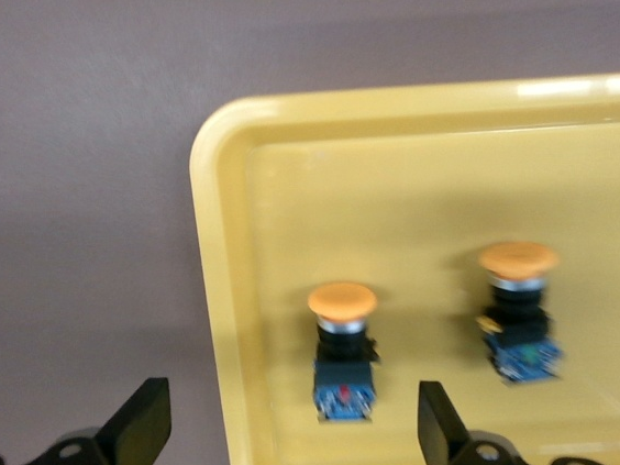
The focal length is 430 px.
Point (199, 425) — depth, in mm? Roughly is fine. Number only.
290
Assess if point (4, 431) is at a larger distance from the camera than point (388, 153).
yes
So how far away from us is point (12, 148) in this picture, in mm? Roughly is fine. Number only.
253
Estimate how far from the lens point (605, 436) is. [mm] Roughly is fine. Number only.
280
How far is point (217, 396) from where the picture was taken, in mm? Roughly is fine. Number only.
284
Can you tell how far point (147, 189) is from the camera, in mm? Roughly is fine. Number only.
255
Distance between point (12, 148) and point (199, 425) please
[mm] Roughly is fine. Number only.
208
